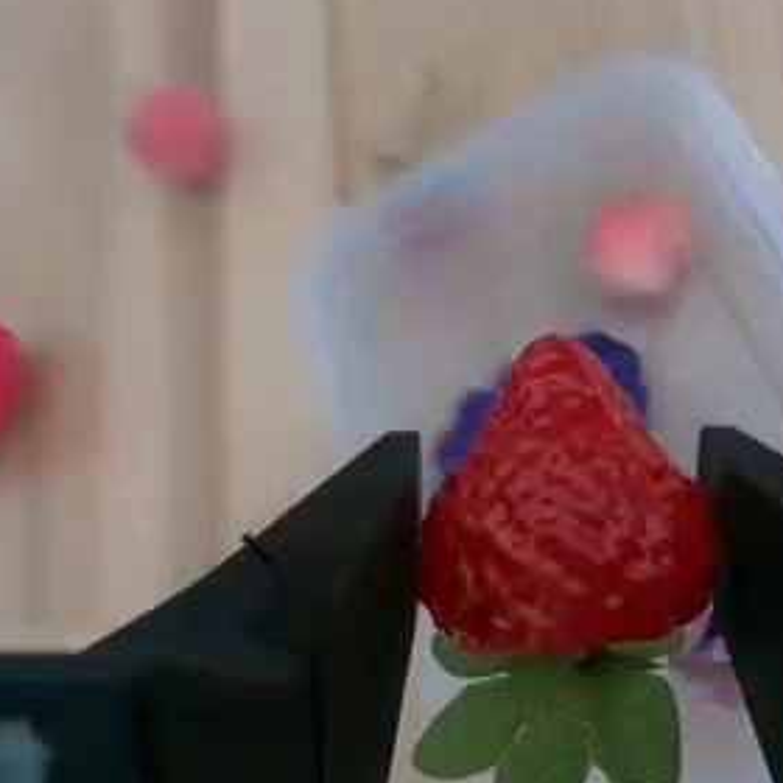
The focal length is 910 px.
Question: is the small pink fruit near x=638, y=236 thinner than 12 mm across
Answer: no

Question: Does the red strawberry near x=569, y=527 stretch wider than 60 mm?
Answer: no

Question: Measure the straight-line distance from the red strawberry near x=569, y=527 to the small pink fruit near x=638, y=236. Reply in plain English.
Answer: Measured in 3D, the distance from the red strawberry near x=569, y=527 to the small pink fruit near x=638, y=236 is 159 mm.

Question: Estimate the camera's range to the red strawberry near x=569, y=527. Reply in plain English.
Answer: The red strawberry near x=569, y=527 sits 89 mm from the camera.

